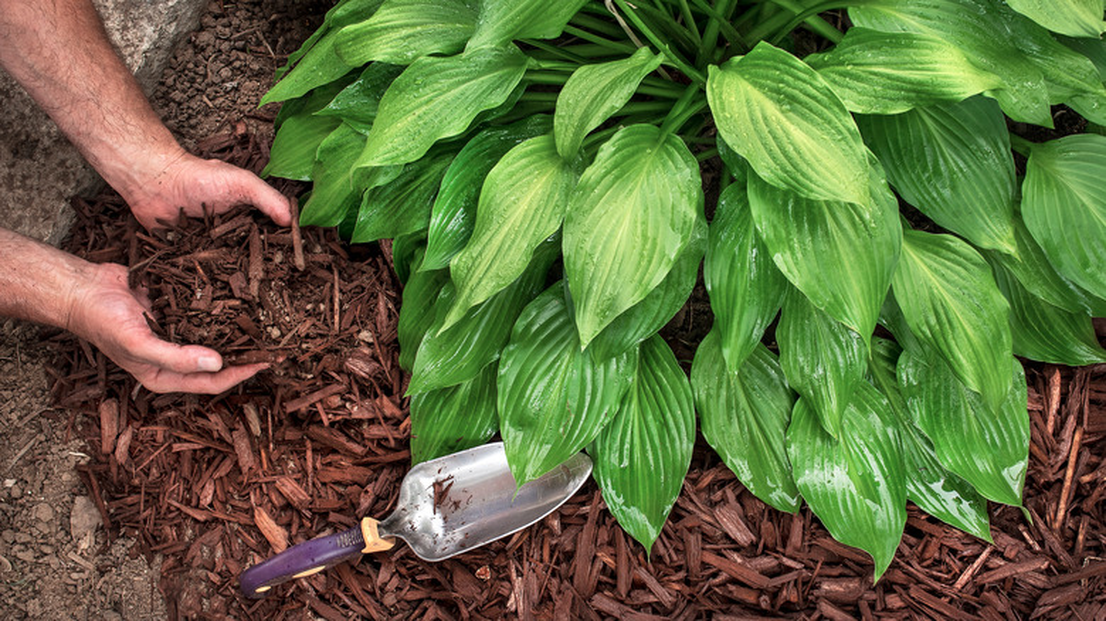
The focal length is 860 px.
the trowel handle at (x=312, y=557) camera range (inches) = 28.0
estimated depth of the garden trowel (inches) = 29.8
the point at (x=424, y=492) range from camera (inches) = 29.9
